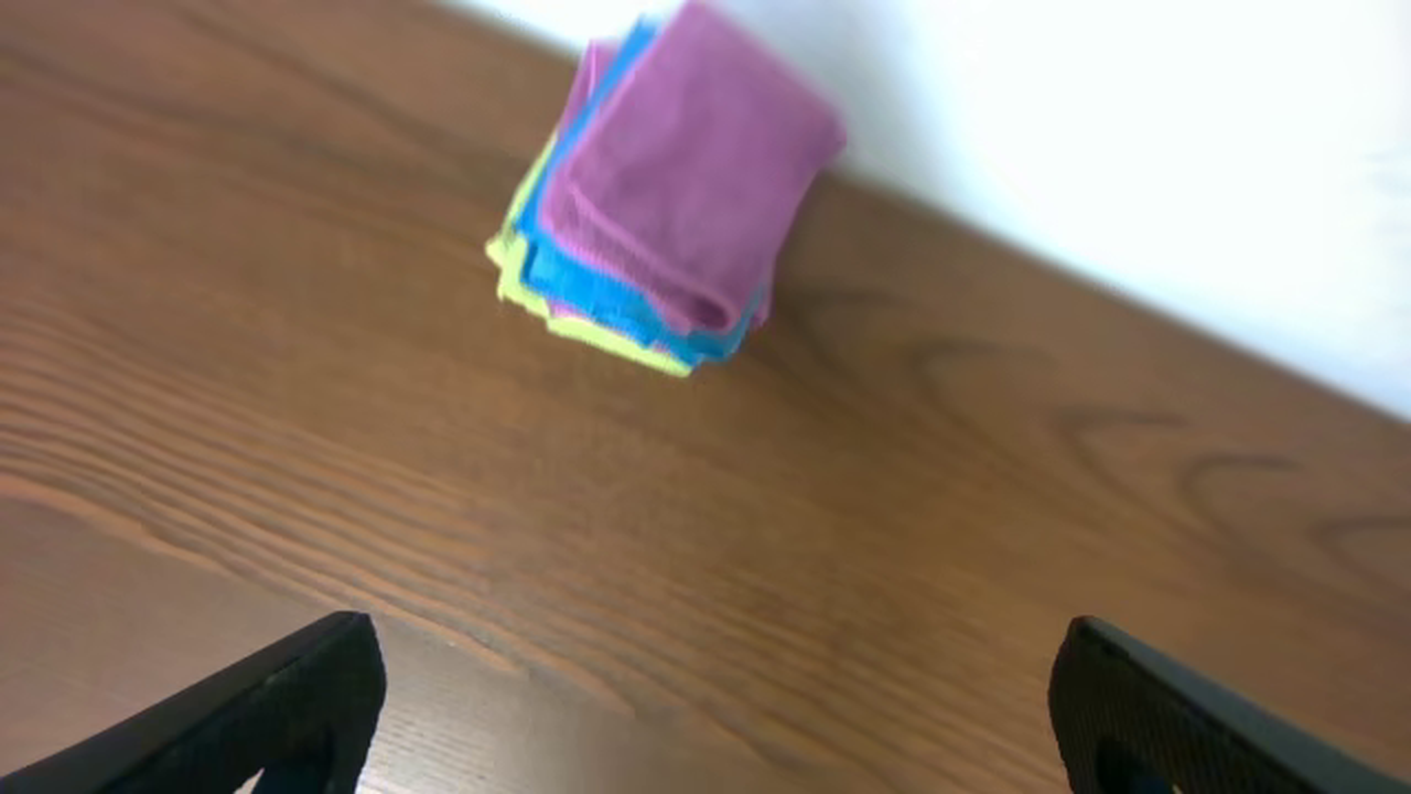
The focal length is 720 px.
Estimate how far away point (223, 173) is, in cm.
40.1
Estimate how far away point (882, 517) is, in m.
0.43
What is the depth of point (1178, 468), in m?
0.48
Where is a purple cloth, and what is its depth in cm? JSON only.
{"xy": [697, 157], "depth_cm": 32.7}
